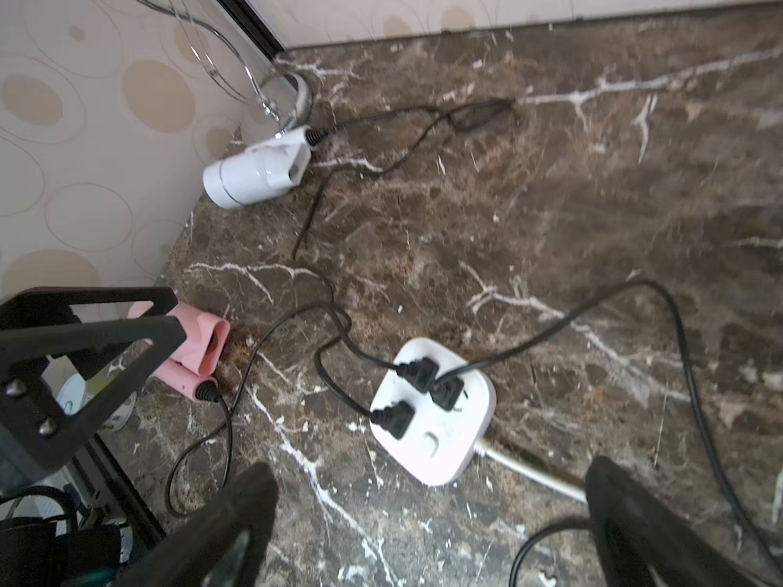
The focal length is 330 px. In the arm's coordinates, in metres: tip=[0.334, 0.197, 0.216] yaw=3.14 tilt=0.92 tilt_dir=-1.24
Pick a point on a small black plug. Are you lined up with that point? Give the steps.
Small black plug: at (393, 418)
Going straight down, the gripper lands at: (529, 451)
Error right in the picture ≈ -0.097 m
Error up in the picture ≈ 0.022 m
Picture right, in the arm's axes = (cos(yaw), sin(yaw)) = (cos(3.14), sin(3.14)) = (-1.000, 0.002)
Picture up, in the arm's axes = (-sin(yaw), cos(yaw)) = (-0.002, -1.000)
Move = error right · picture right + error up · picture up = -0.097 · (-1.000, 0.002) + 0.022 · (-0.002, -1.000) = (0.097, -0.022) m
Goal = tip + move = (0.334, 0.197) + (0.097, -0.022) = (0.431, 0.175) m
Length of the move = √(0.097² + (-0.022)²) = 0.099 m
Lined up (within 0.02 m)? 0.099 ≥ 0.02, so no
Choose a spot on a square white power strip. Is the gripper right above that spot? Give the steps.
Square white power strip: at (432, 451)
Going straight down, the gripper lands at: (529, 451)
Error right in the picture ≈ -0.073 m
Error up in the picture ≈ 0.000 m
Picture right, in the arm's axes = (cos(yaw), sin(yaw)) = (cos(3.14), sin(3.14)) = (-1.000, 0.002)
Picture up, in the arm's axes = (-sin(yaw), cos(yaw)) = (-0.002, -1.000)
Move = error right · picture right + error up · picture up = -0.073 · (-1.000, 0.002) + 0.000 · (-0.002, -1.000) = (0.073, 0.000) m
Goal = tip + move = (0.334, 0.197) + (0.073, 0.000) = (0.407, 0.197) m
Length of the move = √(0.073² + 0.000²) = 0.073 m
Lined up (within 0.02 m)? 0.073 ≥ 0.02, so no
